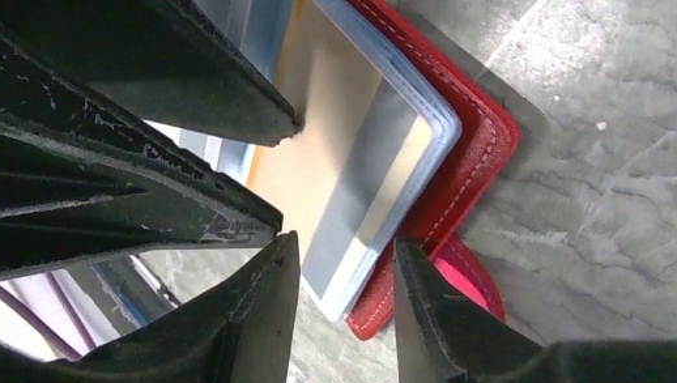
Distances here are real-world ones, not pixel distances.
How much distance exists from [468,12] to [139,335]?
88mm

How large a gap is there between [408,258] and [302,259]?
0.232 ft

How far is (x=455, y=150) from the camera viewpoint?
129mm

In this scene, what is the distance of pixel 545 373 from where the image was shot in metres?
0.034

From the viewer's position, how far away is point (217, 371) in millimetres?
72

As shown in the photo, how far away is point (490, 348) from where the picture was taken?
0.247ft

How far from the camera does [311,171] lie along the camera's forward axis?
165 millimetres

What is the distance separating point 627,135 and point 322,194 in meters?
0.086

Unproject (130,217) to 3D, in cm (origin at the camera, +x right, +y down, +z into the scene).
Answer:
(-4.6, 0.6, 12.8)

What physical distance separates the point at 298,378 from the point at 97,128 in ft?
0.596

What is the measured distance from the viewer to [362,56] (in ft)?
0.435

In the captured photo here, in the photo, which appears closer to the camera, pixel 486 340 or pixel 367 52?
pixel 486 340

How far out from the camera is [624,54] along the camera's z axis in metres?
0.099

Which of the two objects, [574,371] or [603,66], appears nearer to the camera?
[574,371]

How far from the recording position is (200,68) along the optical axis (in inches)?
5.55

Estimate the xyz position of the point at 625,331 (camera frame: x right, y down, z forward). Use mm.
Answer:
(63, 31, 122)

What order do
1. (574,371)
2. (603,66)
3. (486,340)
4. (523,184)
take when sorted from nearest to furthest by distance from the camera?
1. (574,371)
2. (486,340)
3. (603,66)
4. (523,184)

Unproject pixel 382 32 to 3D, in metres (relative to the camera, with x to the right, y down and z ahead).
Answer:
(0.010, -0.038, 0.133)

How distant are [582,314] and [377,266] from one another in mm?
58

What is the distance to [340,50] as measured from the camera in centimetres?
13.8

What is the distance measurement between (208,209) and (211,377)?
61 millimetres

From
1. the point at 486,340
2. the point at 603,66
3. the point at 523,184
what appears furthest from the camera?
the point at 523,184

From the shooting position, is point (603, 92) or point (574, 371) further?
point (603, 92)
